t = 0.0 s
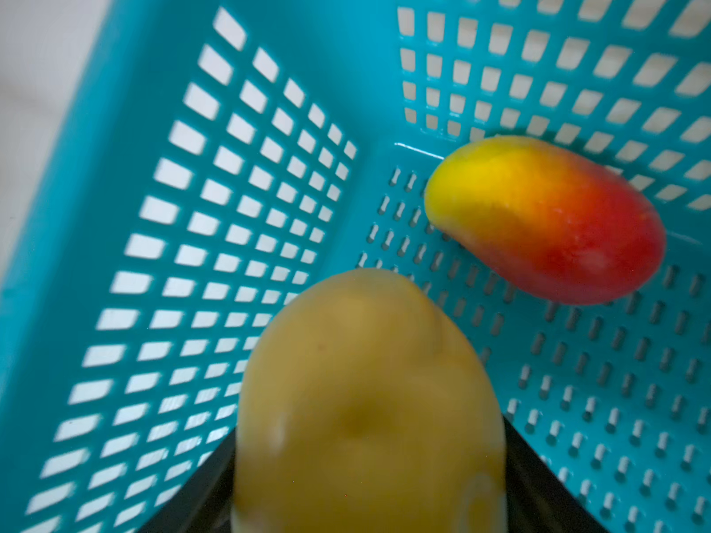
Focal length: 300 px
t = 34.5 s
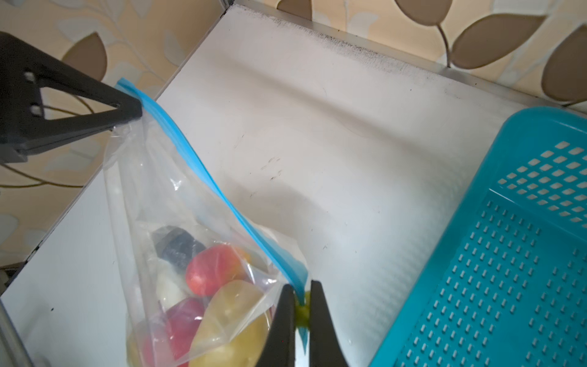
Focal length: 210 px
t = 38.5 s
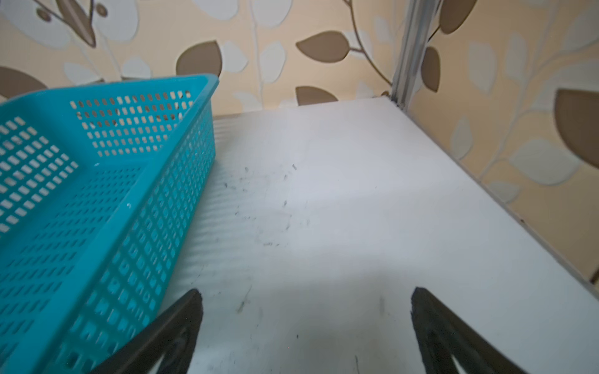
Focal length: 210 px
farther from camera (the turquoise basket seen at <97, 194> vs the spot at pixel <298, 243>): The turquoise basket seen at <97, 194>
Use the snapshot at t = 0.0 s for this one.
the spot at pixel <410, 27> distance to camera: 9.9 cm
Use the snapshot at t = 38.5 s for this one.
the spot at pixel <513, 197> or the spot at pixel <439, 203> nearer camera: The spot at pixel <439, 203>
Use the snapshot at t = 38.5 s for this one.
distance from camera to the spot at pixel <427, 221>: 23.0 cm
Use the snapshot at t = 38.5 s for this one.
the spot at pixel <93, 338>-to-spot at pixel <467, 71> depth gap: 23.1 cm
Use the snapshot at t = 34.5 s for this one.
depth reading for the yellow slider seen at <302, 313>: 7.9 cm
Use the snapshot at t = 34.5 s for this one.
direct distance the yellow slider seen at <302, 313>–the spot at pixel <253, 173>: 27.8 cm
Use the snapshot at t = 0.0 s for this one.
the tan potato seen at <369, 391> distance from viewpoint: 6.5 cm
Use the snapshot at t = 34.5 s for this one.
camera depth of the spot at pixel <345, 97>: 35.0 cm
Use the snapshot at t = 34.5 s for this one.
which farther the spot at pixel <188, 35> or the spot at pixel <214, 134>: The spot at pixel <188, 35>
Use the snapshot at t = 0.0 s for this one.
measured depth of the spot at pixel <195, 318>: 11.2 cm
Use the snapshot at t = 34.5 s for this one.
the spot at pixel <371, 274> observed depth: 26.8 cm
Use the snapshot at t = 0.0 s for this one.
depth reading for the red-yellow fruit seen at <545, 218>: 9.2 cm
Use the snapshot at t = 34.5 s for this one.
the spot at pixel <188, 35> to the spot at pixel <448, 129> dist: 58.1 cm
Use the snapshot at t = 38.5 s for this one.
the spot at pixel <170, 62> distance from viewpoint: 40.6 cm
